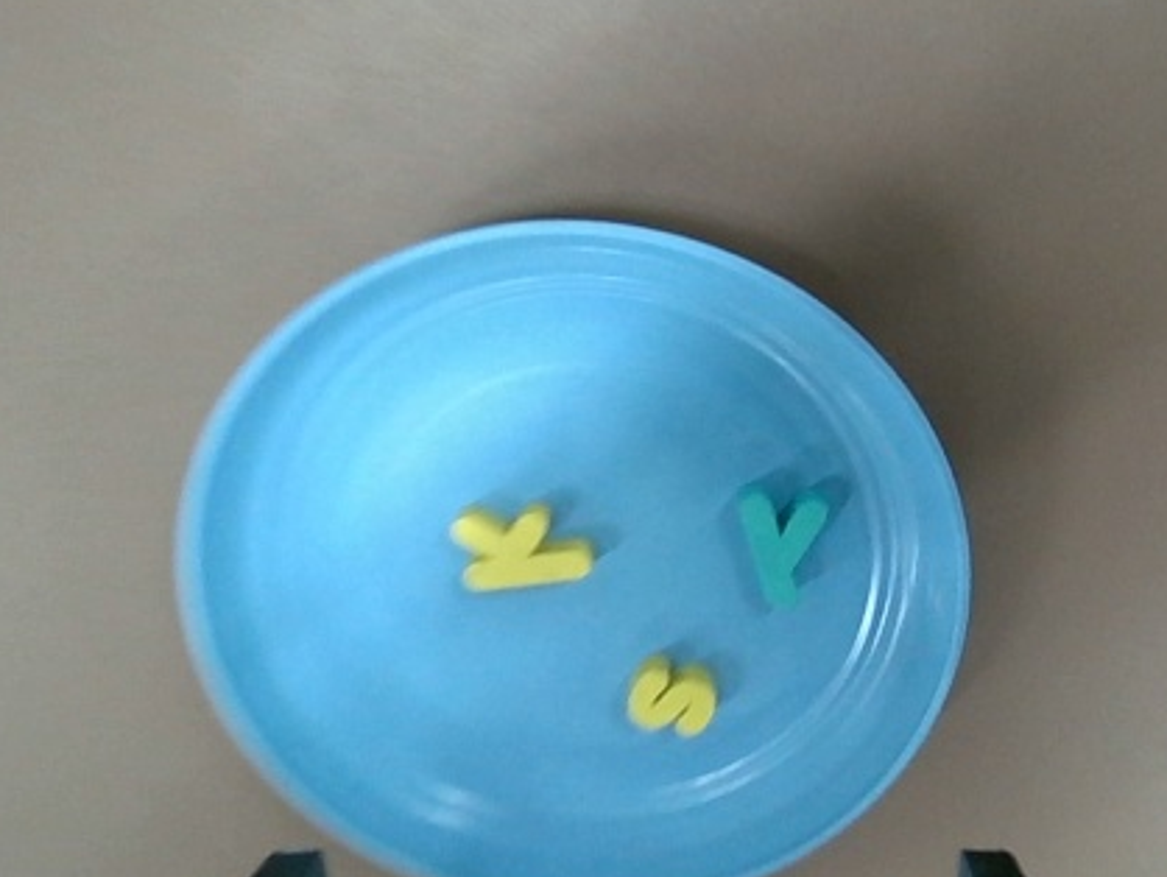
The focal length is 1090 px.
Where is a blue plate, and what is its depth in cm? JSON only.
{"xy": [623, 378], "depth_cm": 27.2}
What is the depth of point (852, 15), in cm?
24.9
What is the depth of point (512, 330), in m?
0.265
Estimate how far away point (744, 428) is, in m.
0.278
